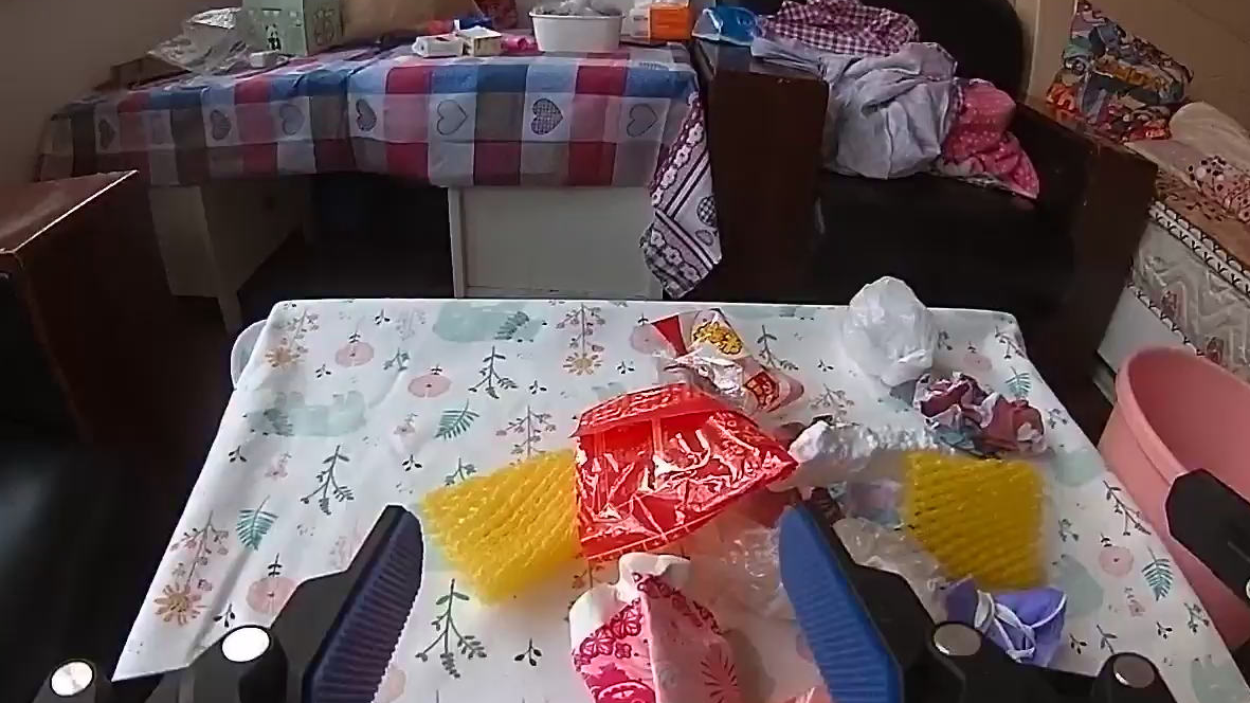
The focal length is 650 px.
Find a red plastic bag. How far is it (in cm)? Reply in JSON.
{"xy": [665, 458], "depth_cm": 25.4}
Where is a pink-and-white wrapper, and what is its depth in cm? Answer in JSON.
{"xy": [659, 697], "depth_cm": 17.2}
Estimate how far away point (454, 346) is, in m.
0.383
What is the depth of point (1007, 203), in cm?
106.5
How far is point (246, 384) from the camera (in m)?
0.334
